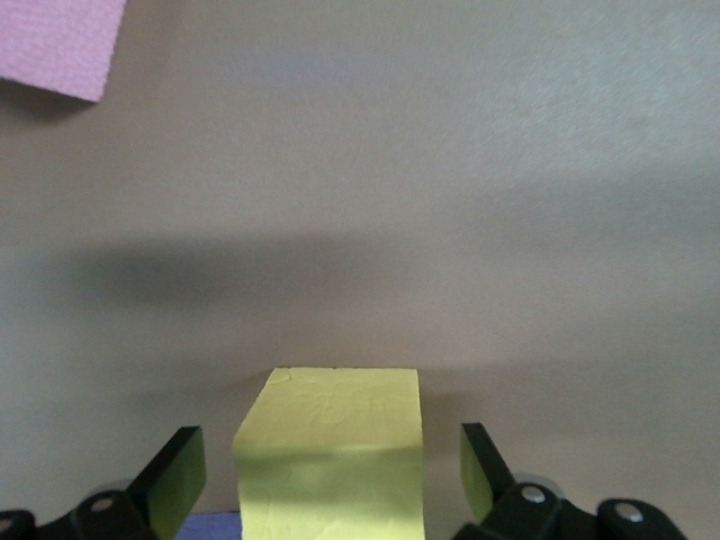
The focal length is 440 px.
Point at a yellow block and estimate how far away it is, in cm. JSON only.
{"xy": [329, 441], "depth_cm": 13.6}
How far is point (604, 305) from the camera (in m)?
0.177
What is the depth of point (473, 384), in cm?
18.9
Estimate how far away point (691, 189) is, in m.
0.166
